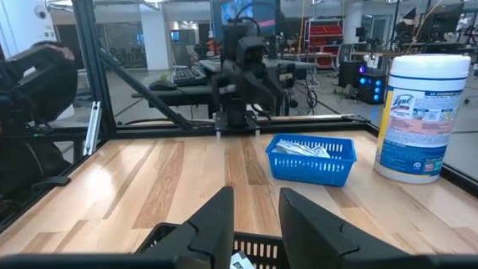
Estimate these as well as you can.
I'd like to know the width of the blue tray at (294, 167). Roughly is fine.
Approx. 5 inches
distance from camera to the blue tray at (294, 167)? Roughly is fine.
Approx. 19 inches
